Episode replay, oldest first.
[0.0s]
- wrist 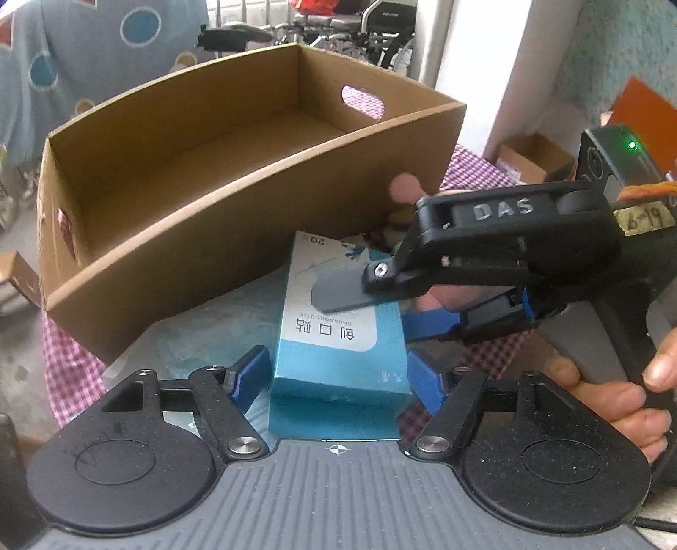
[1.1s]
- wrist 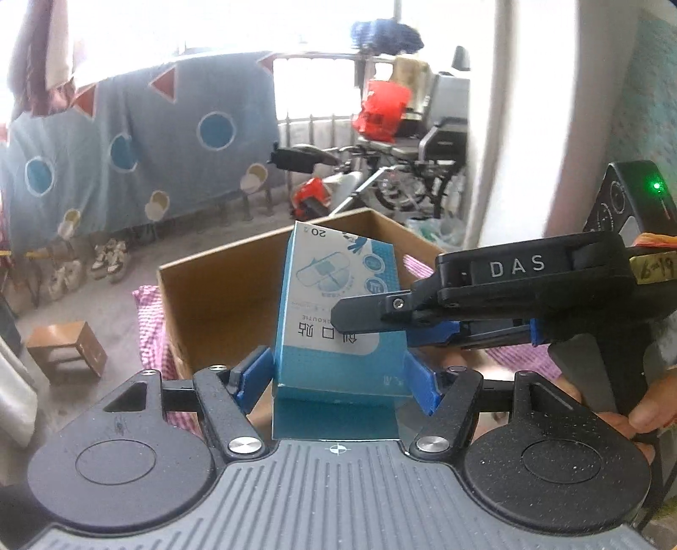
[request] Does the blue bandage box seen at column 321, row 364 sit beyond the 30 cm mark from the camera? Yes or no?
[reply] No
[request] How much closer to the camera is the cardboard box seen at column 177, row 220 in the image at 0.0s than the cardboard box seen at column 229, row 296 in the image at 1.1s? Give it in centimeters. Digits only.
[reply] 32.8
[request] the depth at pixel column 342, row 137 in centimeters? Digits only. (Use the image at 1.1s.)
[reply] 188.1
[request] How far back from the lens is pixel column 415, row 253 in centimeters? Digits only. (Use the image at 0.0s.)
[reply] 12.1
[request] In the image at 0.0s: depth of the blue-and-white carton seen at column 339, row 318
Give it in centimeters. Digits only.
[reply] 16.3
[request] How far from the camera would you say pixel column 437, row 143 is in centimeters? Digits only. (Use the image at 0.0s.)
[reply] 27.5
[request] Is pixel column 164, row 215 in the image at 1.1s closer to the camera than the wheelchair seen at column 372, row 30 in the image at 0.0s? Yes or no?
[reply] No
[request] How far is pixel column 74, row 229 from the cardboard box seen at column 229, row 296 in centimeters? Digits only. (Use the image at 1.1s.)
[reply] 157.0
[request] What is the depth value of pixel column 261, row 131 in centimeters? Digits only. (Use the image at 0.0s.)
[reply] 40.8
